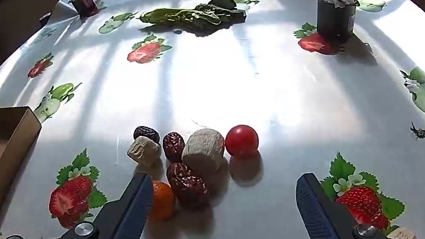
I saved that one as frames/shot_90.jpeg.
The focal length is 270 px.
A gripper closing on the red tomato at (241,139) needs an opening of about 0.03 metres.
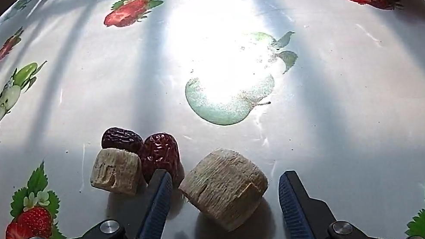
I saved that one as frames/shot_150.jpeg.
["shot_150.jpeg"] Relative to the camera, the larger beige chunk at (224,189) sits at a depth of 0.11 metres.
